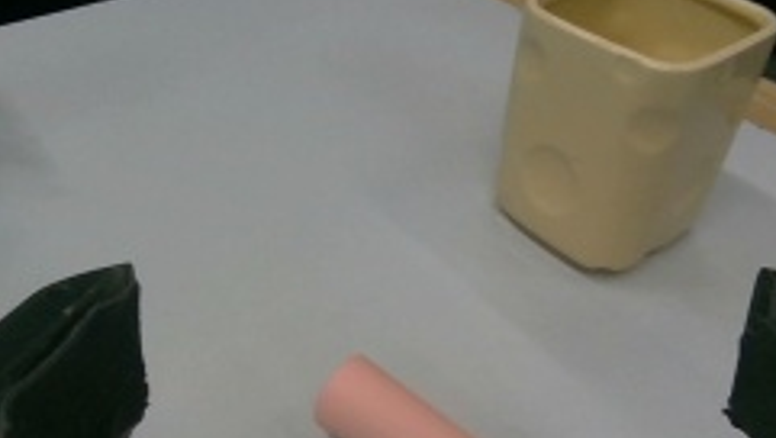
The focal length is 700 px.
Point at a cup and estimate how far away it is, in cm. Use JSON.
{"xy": [626, 114], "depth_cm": 26.2}
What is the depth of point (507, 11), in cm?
52.9
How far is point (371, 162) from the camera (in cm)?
38.7
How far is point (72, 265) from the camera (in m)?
0.328
